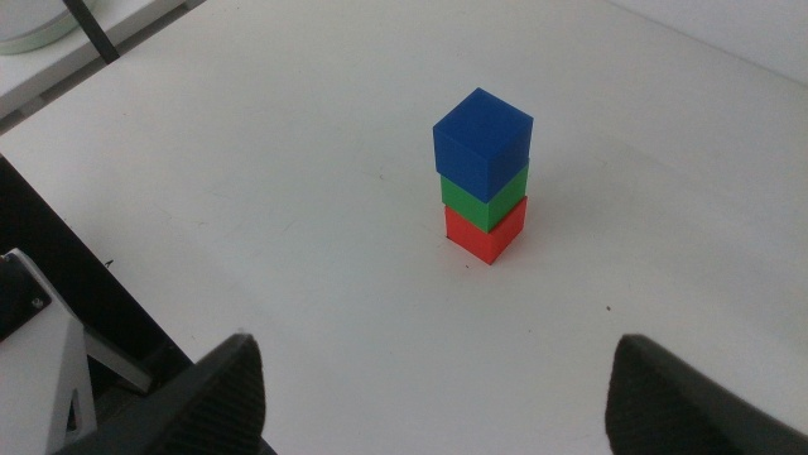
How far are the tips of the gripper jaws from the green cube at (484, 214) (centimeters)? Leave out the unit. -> 32.9
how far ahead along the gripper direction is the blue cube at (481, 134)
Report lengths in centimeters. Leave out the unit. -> 29.5
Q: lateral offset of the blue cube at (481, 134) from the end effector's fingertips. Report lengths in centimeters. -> right 4.7
